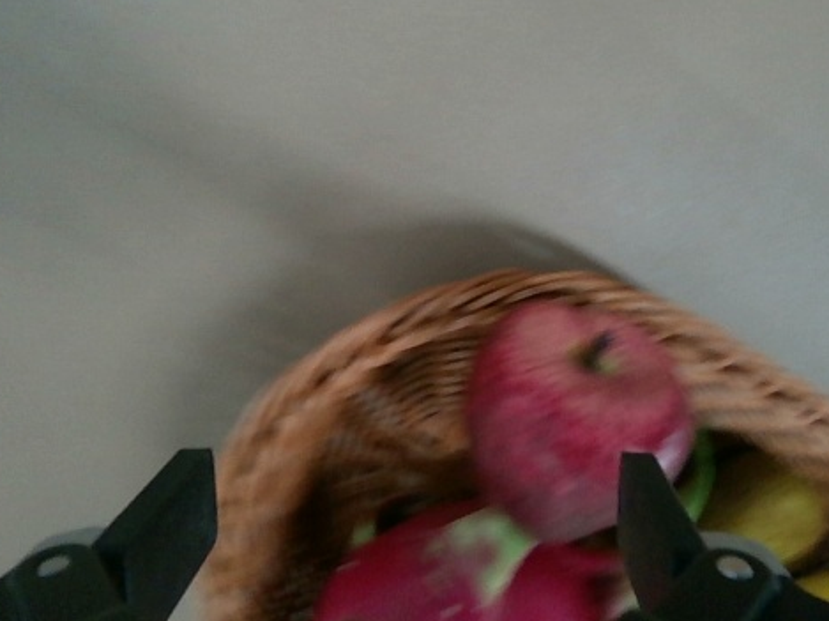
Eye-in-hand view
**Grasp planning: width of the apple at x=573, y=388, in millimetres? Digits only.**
77

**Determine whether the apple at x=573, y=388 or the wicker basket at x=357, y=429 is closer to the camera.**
apple

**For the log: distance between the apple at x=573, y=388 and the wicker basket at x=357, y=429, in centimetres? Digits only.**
10.0

